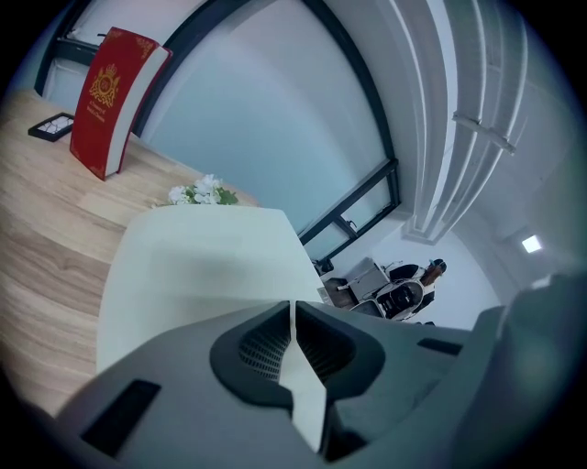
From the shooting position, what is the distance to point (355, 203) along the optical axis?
152.1 cm

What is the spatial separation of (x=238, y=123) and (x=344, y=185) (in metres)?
1.049

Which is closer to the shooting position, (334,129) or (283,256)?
(283,256)

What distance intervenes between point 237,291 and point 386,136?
4.957 feet

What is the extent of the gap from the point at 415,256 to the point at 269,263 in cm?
310.9

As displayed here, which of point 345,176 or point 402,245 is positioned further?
point 402,245

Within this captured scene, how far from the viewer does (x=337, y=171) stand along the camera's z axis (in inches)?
44.04

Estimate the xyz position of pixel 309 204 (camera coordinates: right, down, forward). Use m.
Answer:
(0.165, -0.290, 1.304)

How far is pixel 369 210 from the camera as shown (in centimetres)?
173.7

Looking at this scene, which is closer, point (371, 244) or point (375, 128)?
point (375, 128)

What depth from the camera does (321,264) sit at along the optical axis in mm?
2095

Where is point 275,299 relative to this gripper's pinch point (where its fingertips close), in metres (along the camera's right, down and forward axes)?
(-0.023, 0.006, 0.008)

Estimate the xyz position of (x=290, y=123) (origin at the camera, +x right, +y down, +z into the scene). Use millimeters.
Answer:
(-12, -688, 718)

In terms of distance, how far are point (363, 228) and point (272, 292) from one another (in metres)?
2.210

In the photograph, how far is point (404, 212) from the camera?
1.698 m

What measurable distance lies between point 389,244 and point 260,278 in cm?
264.1

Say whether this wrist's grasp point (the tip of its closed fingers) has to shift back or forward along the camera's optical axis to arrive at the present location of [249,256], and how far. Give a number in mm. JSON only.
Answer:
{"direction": "forward", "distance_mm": 21}

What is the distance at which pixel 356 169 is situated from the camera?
1158 millimetres

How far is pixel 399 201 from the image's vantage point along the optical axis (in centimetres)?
170.3

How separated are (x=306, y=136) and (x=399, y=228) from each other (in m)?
1.855

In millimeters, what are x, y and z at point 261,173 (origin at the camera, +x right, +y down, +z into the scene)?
(-213, -432, 915)

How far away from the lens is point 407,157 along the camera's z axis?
36.31 inches

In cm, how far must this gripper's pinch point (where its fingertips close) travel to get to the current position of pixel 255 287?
4.2

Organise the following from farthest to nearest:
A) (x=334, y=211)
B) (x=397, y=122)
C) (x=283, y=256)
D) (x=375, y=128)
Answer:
(x=334, y=211) → (x=375, y=128) → (x=397, y=122) → (x=283, y=256)

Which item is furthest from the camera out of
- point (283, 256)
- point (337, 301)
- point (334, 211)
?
point (337, 301)

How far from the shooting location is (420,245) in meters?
2.096

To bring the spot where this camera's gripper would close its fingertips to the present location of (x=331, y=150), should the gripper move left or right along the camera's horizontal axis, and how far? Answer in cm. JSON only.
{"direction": "right", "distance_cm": 29.3}
